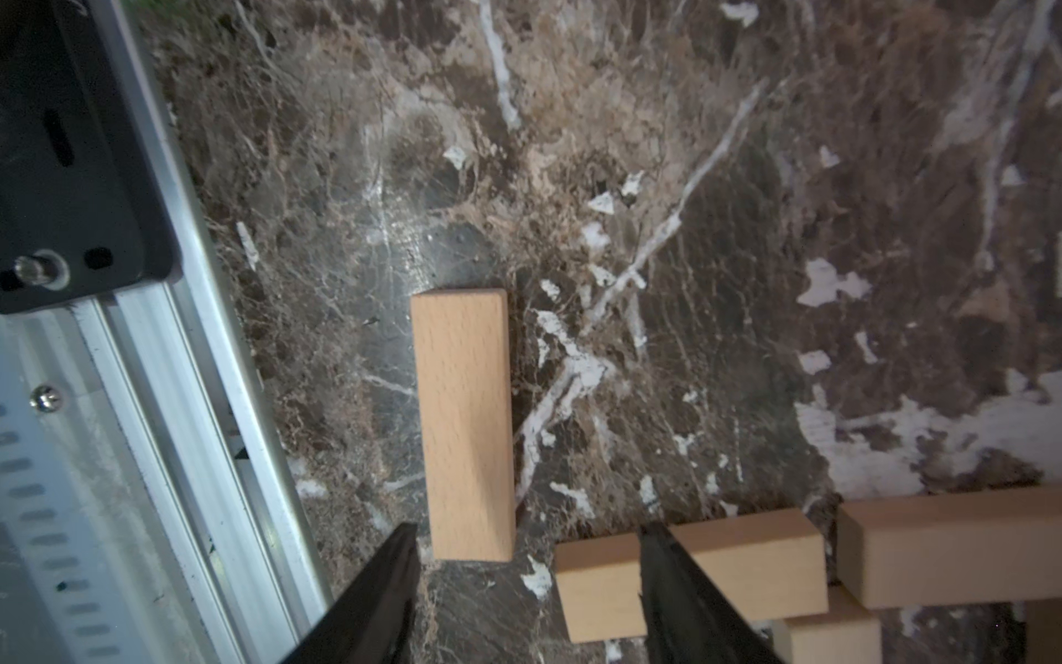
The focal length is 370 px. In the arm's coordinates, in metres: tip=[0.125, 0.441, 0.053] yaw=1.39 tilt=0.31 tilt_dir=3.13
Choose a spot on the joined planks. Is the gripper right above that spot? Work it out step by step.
Joined planks: at (746, 569)
Where the gripper would land: (535, 457)
Error right in the picture ≈ 0.072 m
Error up in the picture ≈ -0.029 m
Picture right, in the arm's axes = (cos(yaw), sin(yaw)) = (cos(1.39), sin(1.39)) = (0.180, 0.984)
Picture up, in the arm's axes = (-sin(yaw), cos(yaw)) = (-0.984, 0.180)
Move = error right * picture right + error up * picture up = 0.072 * (0.180, 0.984) + (-0.029) * (-0.984, 0.180) = (0.041, 0.066) m
Target = tip + move = (0.125, 0.441) + (0.041, 0.066) = (0.166, 0.507) m
Length of the move = sqrt(0.041^2 + 0.066^2) = 0.078 m
Lined up (within 0.02 m)? 0.078 >= 0.02, so no
